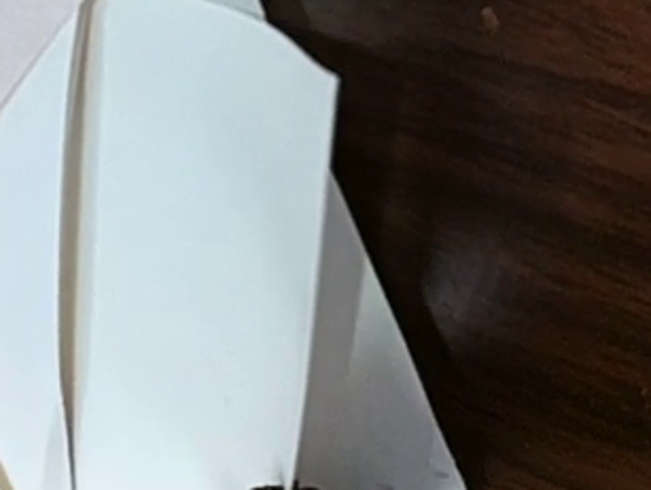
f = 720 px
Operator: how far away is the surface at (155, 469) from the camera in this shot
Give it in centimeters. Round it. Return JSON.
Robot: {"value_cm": 12}
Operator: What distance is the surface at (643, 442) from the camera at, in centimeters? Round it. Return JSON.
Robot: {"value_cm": 9}
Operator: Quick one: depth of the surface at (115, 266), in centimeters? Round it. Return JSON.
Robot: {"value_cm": 11}
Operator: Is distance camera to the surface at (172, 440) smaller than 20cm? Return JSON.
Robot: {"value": true}
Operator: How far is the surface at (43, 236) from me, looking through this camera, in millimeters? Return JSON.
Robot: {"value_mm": 113}
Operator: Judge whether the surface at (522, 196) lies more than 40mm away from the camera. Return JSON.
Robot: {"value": true}
